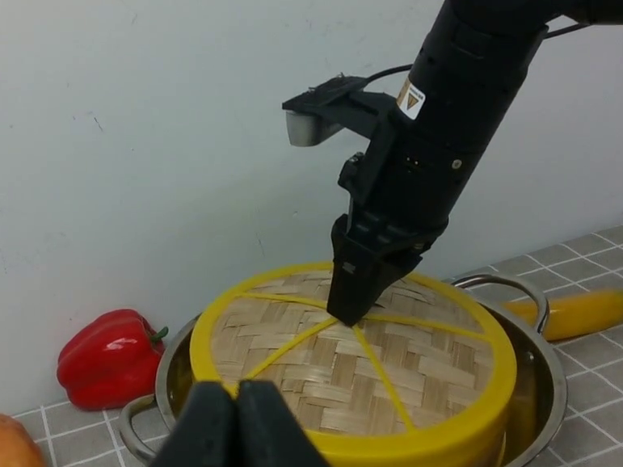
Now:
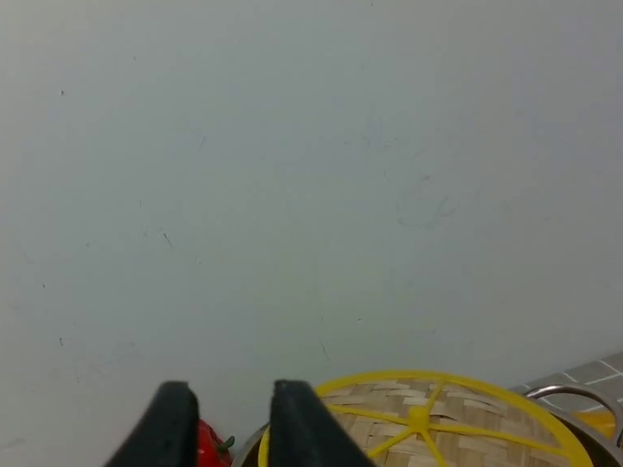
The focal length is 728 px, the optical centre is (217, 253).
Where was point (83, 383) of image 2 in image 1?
[11, 272]
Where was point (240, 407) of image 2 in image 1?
[174, 298]
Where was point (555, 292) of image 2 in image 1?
[488, 187]
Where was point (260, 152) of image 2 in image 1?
[196, 31]
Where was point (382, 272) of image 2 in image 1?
[320, 163]
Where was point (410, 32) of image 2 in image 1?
out of view
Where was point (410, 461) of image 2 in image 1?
[338, 346]
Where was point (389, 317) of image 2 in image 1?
[325, 209]
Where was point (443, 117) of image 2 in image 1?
[388, 0]
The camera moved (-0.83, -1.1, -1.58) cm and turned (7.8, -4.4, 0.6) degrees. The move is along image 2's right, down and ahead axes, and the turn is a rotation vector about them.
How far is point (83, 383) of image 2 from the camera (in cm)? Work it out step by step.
Match in image 1: (11, 272)
Lens distortion: small
With the camera's turn undone = (11, 272) rotated by (-7.8, 4.4, -0.6) degrees = (69, 373)
Disparity in x = 69 - 83 = -14 px
Pixels from centre = 69 - 217 = -148 px
Depth = (focal length · move right - pixels from centre · move ahead) / disparity = (728 · (-0.83) - (-148) · (-1.58)) / (-14) = (-604.24 - 233.84) / (-14) = -838.08 / (-14) = 59.9 cm
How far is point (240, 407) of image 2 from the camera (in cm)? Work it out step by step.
Match in image 1: (174, 298)
Lens distortion: small
With the camera's turn undone = (174, 298) rotated by (-7.8, 4.4, -0.6) degrees = (231, 399)
Disparity in x = 231 - 240 = -9 px, too small to triangulate
Depth by eye ≈ 66.0 cm
